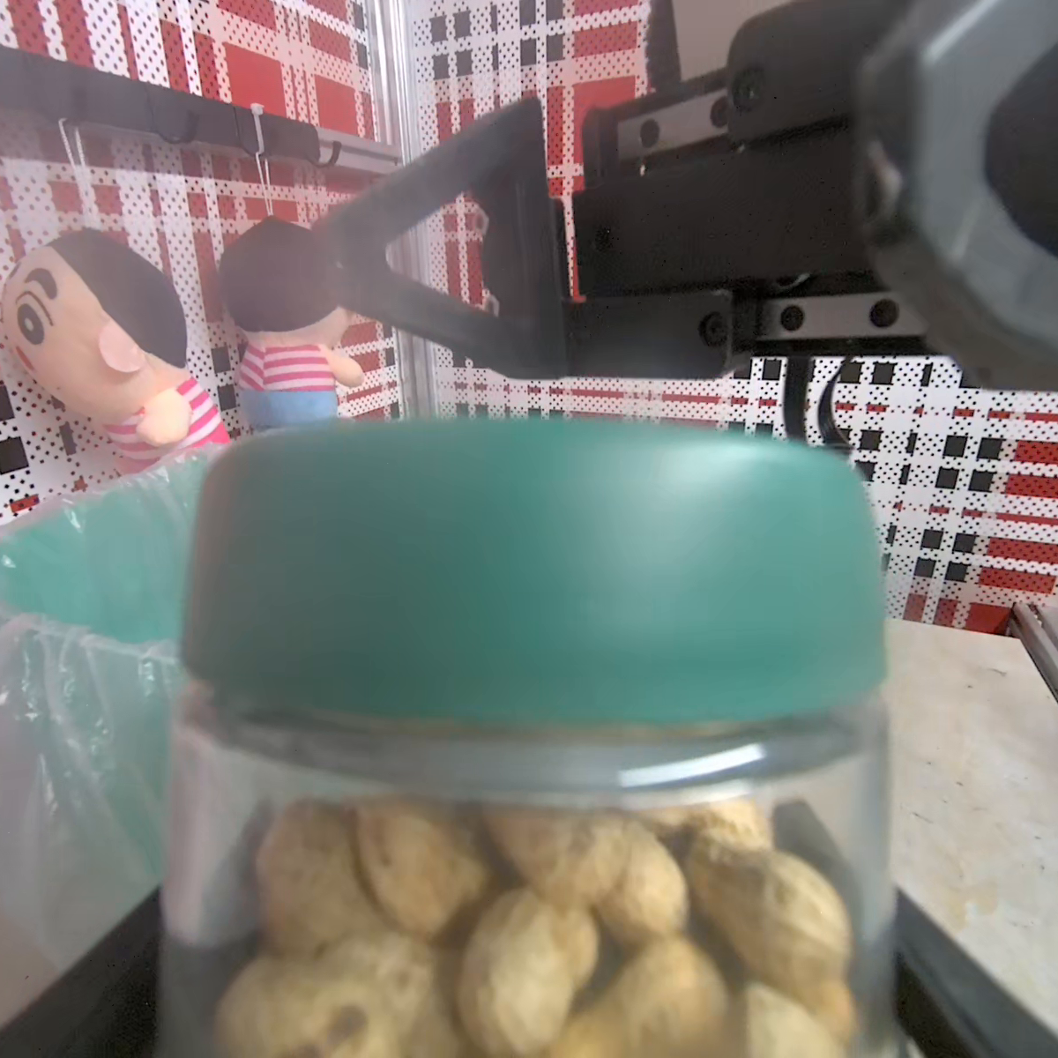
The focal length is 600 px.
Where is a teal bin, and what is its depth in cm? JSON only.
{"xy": [55, 670], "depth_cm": 16.0}
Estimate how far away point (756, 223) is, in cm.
13.5
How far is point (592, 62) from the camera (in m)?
0.636
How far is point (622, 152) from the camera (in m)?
0.158
